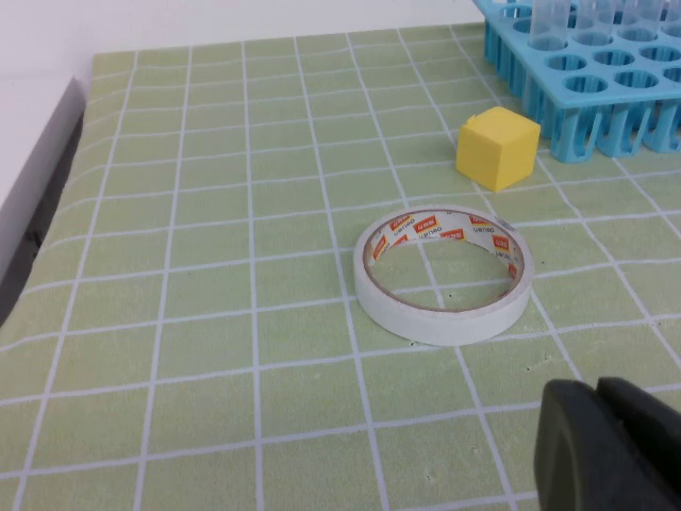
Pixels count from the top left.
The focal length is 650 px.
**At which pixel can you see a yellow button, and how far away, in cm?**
I don't see any yellow button in this image.

**Check whether the camera can see a tape roll.**
Yes.

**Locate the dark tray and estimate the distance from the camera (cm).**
I can't find the dark tray in this picture.

